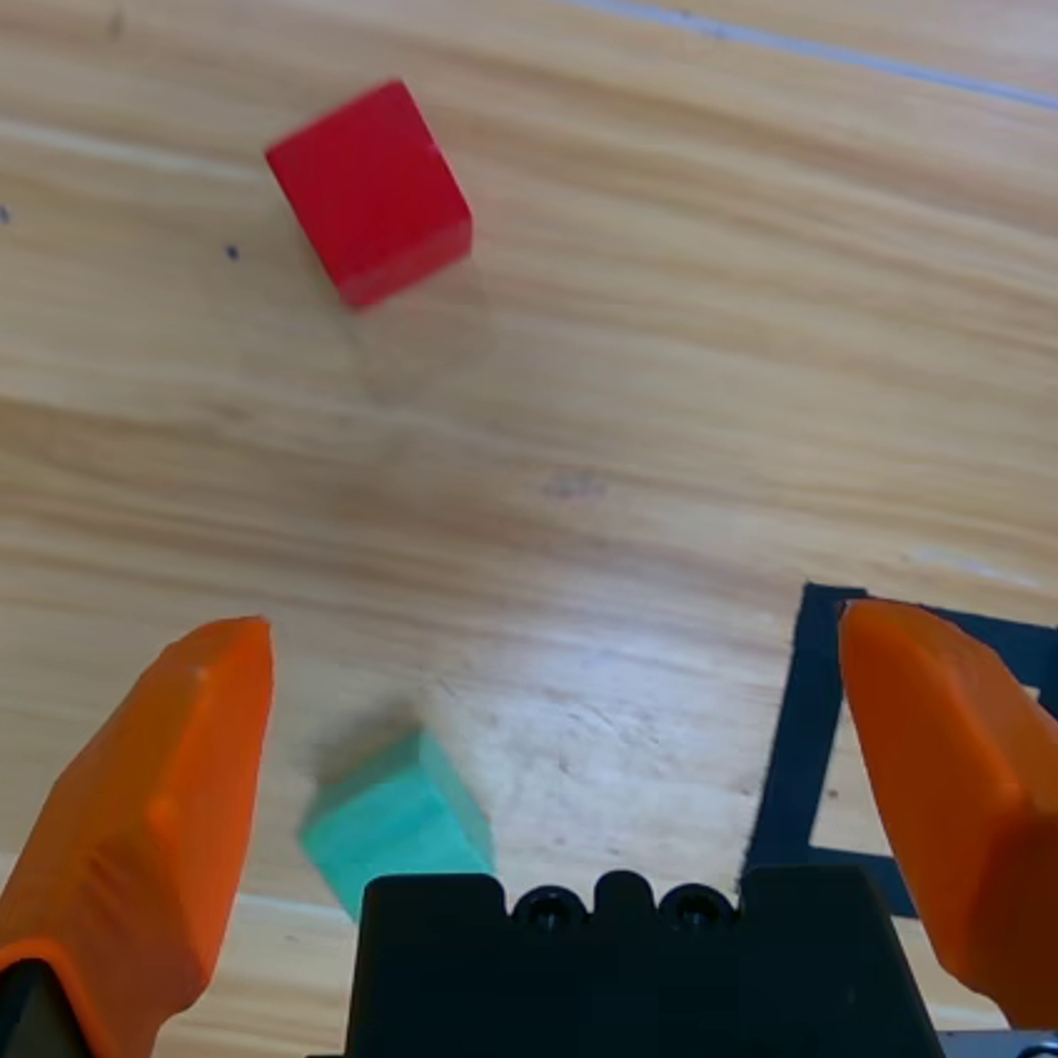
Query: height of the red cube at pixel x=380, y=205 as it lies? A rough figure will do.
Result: 4 cm
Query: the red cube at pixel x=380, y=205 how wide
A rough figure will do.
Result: 4 cm
